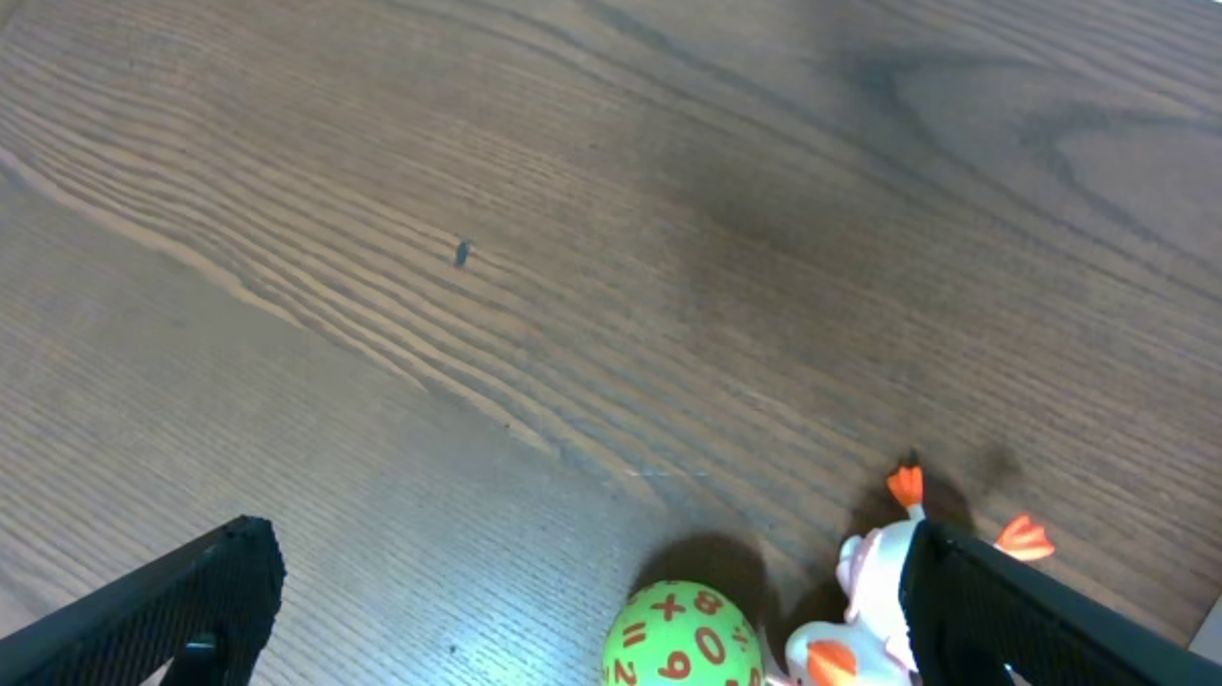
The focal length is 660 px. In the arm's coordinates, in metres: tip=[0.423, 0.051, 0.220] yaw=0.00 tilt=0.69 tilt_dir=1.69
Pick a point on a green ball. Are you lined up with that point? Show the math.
Green ball: at (680, 642)
Going straight down, the gripper lands at: (622, 500)
Gap right in the picture ≈ 0.024 m
Gap up in the picture ≈ -0.051 m
Picture right, in the arm's axes = (cos(yaw), sin(yaw)) = (cos(0.00), sin(0.00)) = (1.000, 0.000)
Picture up, in the arm's axes = (-sin(yaw), cos(yaw)) = (0.000, 1.000)
Move = gap right × picture right + gap up × picture up = 0.024 × (1.000, 0.000) + (-0.051) × (0.000, 1.000) = (0.024, -0.051) m
Target = tip + move = (0.423, 0.051) + (0.024, -0.051) = (0.447, 0.000) m
Length of the move = √(0.024² + (-0.051)²) = 0.056 m
Lined up (within 0.02 m)? 0.056 ≥ 0.02, so no
